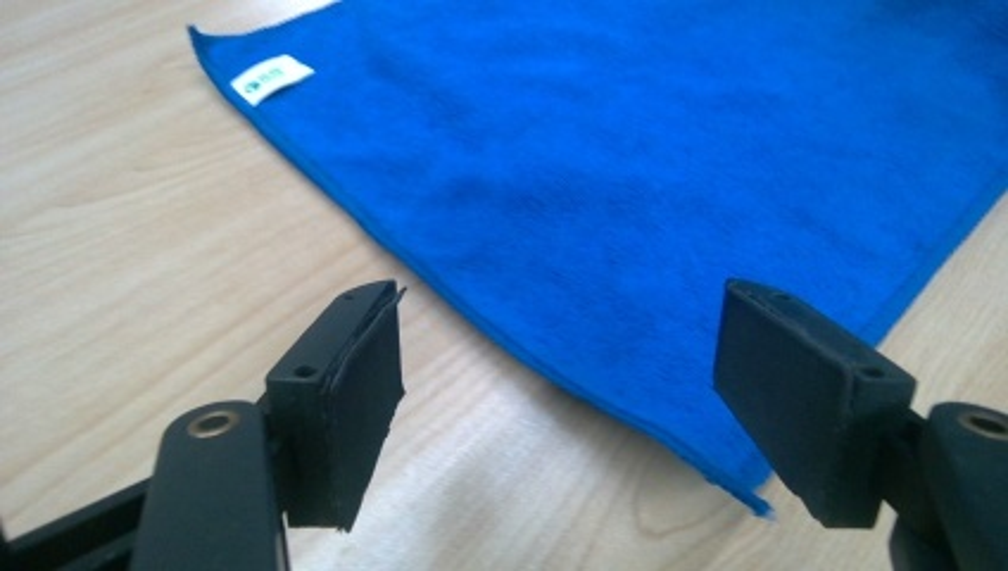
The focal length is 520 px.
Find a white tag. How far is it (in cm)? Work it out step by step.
Location: (279, 72)
Opposite edges: (239, 93), (298, 62)
Apparent size = √((298 - 239)² + (93 - 62)²) = 67 px
Physical size ≈ 3.2 cm
Depth = focal length · physical size / apparent size = 520 · 3.2 / 67 = 24.8 cm
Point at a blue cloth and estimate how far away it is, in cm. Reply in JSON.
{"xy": [597, 153], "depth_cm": 21.0}
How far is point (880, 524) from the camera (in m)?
0.133
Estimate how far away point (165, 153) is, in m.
0.222
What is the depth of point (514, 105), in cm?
22.7
